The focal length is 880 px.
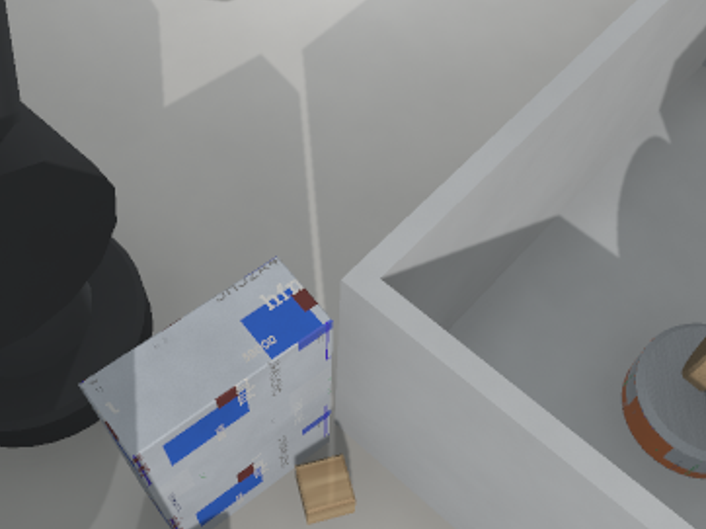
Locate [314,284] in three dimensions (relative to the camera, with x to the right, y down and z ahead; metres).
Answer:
(-0.024, 0.012, 0.556)

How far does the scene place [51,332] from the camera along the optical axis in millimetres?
463

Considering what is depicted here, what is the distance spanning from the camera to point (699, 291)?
1.835ft

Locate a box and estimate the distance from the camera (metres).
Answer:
(221, 399), 0.351 metres

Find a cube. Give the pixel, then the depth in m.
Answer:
(324,488), 0.463 m

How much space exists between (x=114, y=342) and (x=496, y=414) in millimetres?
242

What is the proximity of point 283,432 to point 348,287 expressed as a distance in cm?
10.8

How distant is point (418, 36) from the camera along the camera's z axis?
0.67m

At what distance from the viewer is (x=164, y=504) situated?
1.304ft

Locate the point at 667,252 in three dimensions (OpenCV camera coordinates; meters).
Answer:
(0.205, -0.007, 0.573)

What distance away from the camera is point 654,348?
0.50m

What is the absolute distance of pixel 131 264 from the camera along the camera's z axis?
1.710 feet

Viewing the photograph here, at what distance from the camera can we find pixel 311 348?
376mm

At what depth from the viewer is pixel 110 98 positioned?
0.63 meters
